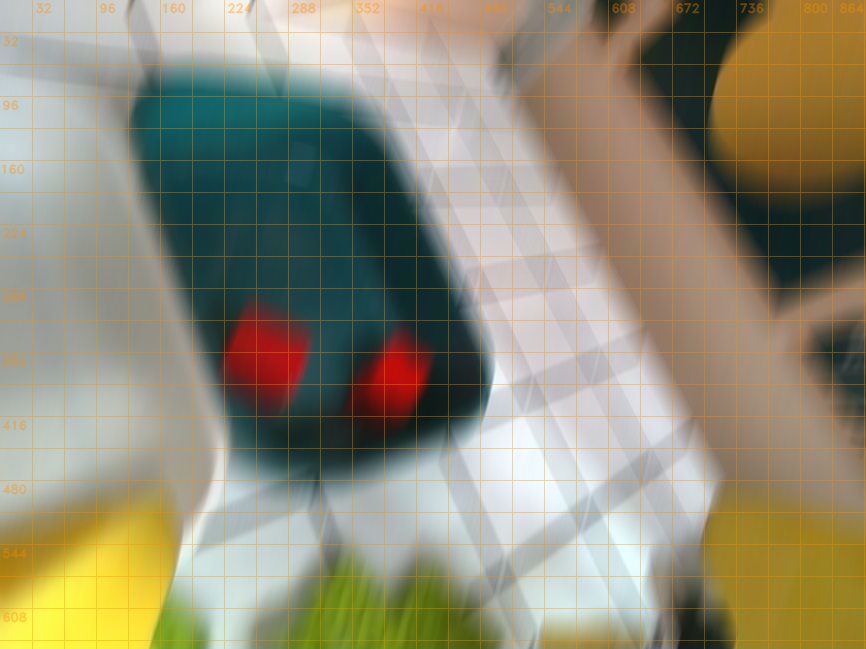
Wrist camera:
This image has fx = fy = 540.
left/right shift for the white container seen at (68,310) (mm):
left 187
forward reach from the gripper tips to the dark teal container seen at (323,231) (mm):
303
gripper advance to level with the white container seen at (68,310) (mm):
176
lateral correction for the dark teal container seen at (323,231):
left
